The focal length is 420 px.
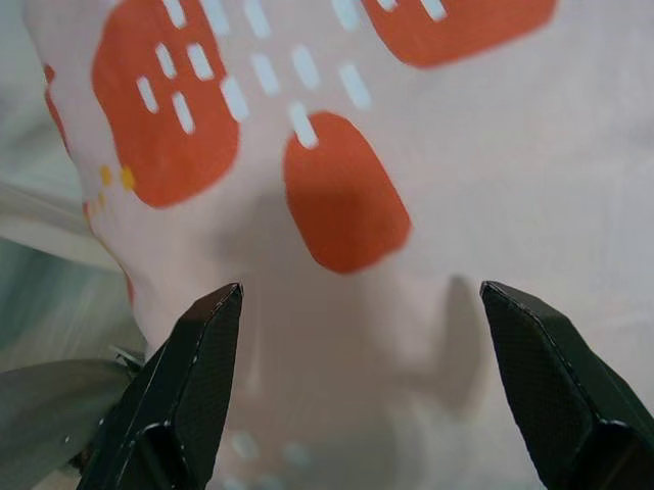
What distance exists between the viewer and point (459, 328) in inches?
5.13

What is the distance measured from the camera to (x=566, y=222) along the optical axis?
121mm

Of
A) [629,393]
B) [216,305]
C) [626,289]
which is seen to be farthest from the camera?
[626,289]

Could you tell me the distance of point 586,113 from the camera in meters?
0.119

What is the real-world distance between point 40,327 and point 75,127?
83.6 cm

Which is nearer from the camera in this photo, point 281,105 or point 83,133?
point 281,105

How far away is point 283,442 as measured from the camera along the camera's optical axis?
5.61 inches

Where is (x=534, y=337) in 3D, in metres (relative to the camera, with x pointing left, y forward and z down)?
(-0.042, 0.085, 0.020)

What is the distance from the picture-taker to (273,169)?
0.141 metres

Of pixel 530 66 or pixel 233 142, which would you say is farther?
pixel 233 142

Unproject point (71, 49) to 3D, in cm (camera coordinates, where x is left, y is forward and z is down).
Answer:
(11.1, 17.8, -8.2)

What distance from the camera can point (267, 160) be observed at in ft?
0.464

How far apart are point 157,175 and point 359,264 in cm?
8.4

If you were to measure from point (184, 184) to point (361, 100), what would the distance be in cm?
7.0

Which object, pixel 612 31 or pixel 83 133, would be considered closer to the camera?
pixel 612 31

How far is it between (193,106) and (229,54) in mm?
23

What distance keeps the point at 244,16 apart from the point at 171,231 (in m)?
0.081

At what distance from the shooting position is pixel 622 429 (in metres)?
0.066

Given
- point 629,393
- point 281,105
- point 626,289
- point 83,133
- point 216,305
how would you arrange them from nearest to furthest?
1. point 629,393
2. point 216,305
3. point 626,289
4. point 281,105
5. point 83,133

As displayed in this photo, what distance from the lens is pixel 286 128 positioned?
5.53 inches

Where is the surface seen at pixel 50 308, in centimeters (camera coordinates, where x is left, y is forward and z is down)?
(56.6, 83.6, 14.1)

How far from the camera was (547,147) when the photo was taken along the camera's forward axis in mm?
121
